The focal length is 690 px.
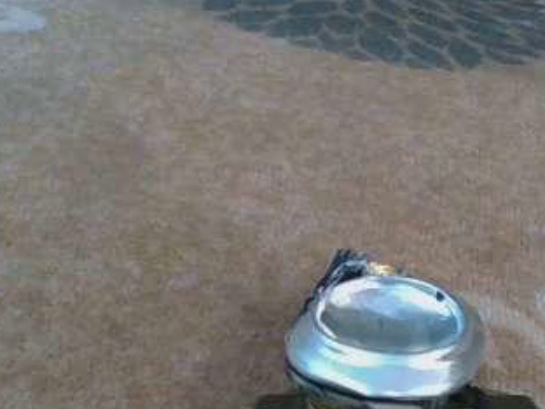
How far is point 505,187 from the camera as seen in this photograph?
0.36 meters

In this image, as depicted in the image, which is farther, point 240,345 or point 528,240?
point 528,240

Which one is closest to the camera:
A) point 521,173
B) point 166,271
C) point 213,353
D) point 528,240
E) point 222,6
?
point 213,353

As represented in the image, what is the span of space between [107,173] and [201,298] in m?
0.10

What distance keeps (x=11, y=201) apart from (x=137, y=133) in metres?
0.08

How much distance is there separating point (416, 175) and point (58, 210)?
7.05 inches

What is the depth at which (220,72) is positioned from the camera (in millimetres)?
445

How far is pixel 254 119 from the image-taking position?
39.9 cm

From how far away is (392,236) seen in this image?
0.32m

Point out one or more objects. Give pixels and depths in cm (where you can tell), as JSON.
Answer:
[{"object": "trash", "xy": [383, 338]}, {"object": "flowered carpet", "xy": [70, 177], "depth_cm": 33.3}]

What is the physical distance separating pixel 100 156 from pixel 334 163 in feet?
0.39

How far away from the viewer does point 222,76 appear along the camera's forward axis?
1.446 feet

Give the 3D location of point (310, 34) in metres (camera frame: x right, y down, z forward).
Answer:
(0.029, -0.126, 0.518)

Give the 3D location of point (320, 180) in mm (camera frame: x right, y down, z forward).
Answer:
(25, -12, 352)

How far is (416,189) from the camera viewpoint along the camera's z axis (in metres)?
0.35

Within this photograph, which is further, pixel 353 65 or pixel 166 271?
pixel 353 65

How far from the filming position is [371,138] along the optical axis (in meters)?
0.39

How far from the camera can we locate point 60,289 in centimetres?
27.0
